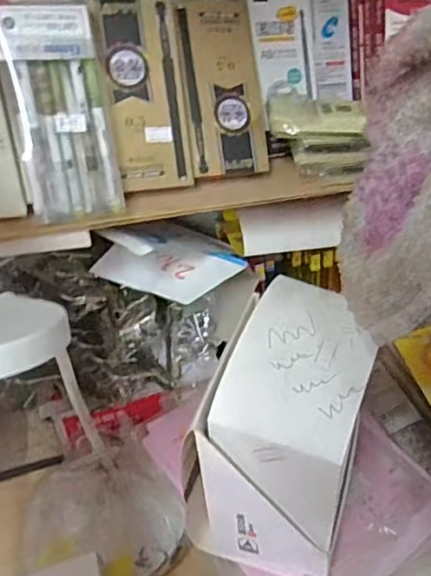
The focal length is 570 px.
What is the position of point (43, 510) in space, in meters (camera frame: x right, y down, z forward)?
(-0.134, 0.181, 0.493)

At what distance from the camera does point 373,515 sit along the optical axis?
0.406 m

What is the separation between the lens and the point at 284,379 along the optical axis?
0.320m

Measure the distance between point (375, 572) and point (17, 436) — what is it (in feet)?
1.206

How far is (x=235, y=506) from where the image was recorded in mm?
353

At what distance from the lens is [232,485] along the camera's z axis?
0.341 meters

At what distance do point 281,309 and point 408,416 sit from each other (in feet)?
0.692

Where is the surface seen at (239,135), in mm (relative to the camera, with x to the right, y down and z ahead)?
(26, -137, 522)

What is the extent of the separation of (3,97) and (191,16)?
173 mm

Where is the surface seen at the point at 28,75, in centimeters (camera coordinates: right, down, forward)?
(-13.3, -15.6, 45.3)

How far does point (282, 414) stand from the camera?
31.0 centimetres

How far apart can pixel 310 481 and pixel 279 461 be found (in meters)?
0.021

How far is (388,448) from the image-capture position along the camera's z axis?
451mm

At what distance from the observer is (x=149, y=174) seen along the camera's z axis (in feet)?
1.638

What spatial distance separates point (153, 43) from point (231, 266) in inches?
7.84

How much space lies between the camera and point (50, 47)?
44.6 centimetres

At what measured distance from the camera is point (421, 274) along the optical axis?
0.579 ft
